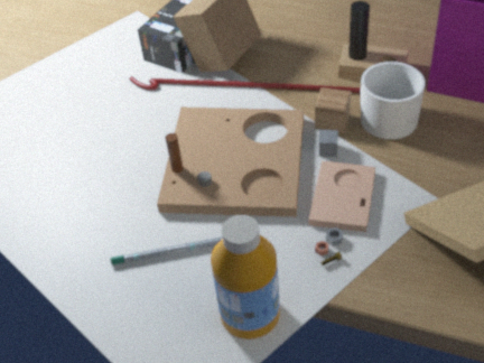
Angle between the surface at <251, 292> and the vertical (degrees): 0 deg
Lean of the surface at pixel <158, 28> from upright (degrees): 90 deg
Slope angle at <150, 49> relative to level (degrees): 90 deg
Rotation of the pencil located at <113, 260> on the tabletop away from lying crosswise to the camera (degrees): 10 deg
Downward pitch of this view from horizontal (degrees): 46 deg
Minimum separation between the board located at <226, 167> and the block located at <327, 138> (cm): 1.9 cm
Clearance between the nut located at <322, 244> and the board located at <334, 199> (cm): 2.3 cm
